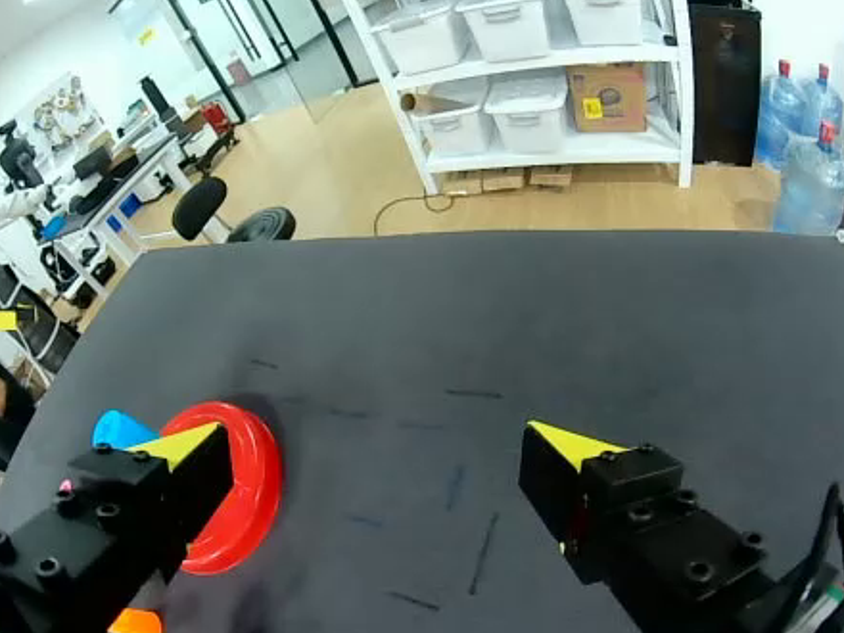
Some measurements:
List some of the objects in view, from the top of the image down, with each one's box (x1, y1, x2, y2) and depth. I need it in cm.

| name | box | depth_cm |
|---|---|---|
| white metal shelf | [393, 21, 677, 90] | 108.6 |
| cardboard box | [568, 63, 646, 132] | 125.9 |
| white storage bin | [485, 71, 568, 153] | 131.6 |
| white storage bin | [410, 79, 495, 155] | 152.5 |
| white metal shelf | [426, 107, 681, 175] | 123.9 |
| cardboard box | [529, 165, 574, 188] | 148.5 |
| cardboard box | [481, 167, 526, 192] | 158.8 |
| cardboard box | [441, 171, 483, 196] | 168.5 |
| black office chair | [173, 176, 295, 244] | 142.2 |
| red plate | [161, 401, 282, 575] | 27.0 |

